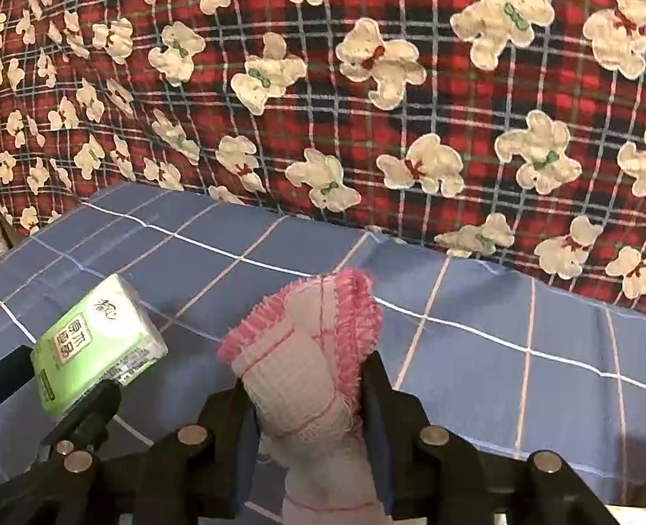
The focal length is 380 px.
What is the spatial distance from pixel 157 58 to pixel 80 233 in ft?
0.72

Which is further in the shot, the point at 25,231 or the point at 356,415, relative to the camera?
the point at 25,231

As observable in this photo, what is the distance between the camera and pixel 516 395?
0.763 ft

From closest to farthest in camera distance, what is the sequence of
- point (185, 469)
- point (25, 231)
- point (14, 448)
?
1. point (185, 469)
2. point (14, 448)
3. point (25, 231)

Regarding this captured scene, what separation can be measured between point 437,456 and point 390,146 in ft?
0.92

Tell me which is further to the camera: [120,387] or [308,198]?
[308,198]

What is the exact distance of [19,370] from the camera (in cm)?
14.1

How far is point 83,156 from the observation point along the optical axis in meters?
0.53

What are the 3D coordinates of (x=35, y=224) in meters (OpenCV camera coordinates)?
(-0.614, -0.083, 0.649)

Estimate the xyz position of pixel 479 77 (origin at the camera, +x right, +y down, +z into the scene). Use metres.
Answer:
(0.119, -0.138, 0.246)

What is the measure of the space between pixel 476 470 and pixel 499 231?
0.30m

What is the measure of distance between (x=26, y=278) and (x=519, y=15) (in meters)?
0.50

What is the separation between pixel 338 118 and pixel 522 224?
18.9 cm

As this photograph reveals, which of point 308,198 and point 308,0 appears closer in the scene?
point 308,0

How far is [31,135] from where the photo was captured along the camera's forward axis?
21.16 inches

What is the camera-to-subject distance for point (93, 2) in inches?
12.41

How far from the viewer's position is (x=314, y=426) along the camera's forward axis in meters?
0.10

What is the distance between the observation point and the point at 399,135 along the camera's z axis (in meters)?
0.30

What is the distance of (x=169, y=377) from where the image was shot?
23.7 cm

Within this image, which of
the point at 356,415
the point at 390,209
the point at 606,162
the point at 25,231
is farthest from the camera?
the point at 25,231

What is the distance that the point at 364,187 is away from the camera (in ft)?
1.15

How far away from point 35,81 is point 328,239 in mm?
596

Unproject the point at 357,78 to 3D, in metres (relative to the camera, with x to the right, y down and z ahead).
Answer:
(0.029, -0.149, 0.284)
